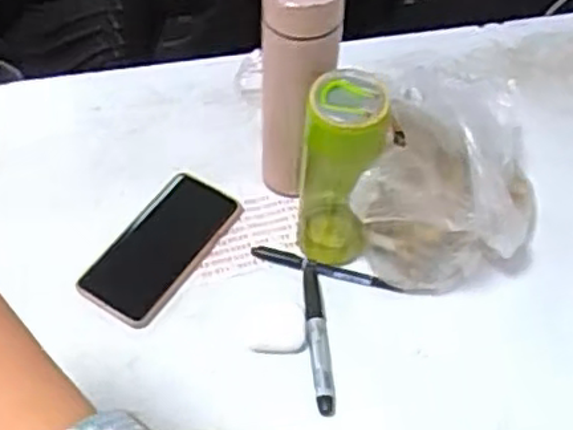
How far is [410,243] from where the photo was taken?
73.4 cm

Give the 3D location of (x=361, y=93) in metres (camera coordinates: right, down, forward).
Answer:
(0.057, -0.093, 0.613)

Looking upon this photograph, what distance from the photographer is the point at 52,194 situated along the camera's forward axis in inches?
30.93

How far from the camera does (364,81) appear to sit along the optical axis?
61.0 cm

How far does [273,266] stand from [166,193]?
0.137 meters

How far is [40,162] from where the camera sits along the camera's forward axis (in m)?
0.811

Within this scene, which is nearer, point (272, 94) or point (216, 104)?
point (272, 94)

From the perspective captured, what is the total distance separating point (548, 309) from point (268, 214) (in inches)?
10.92

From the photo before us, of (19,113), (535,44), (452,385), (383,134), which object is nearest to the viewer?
(383,134)

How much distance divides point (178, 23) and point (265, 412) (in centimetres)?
98.6

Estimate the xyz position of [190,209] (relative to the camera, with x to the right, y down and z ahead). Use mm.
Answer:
(-95, -5, 766)

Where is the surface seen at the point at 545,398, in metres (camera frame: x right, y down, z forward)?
(0.217, 0.155, 0.657)

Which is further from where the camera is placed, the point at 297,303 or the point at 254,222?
the point at 254,222

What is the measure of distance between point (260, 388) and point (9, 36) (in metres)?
1.177

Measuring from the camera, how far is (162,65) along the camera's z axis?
936 millimetres

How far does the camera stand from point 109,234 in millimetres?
756

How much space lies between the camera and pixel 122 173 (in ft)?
2.623

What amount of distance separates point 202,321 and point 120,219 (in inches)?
5.87

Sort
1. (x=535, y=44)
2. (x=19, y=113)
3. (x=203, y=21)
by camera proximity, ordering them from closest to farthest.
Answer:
(x=19, y=113) → (x=535, y=44) → (x=203, y=21)

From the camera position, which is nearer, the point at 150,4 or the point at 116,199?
the point at 116,199

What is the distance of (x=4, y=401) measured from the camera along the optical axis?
0.276m

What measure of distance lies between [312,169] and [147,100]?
24.0 centimetres

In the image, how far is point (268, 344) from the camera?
0.675 meters
